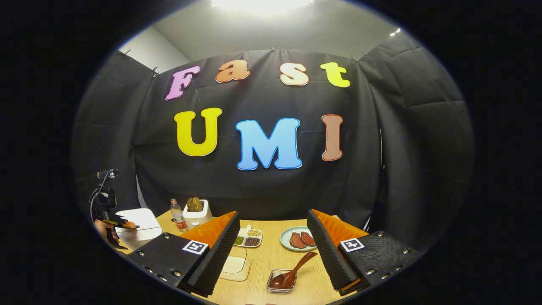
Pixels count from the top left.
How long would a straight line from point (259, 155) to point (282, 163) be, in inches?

~5.1 inches

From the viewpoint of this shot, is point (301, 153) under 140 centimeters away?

yes

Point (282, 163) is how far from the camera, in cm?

~72.9 centimeters

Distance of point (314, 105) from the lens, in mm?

~737 millimeters

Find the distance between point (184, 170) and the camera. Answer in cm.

~70.4 centimeters

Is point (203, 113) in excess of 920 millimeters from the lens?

no

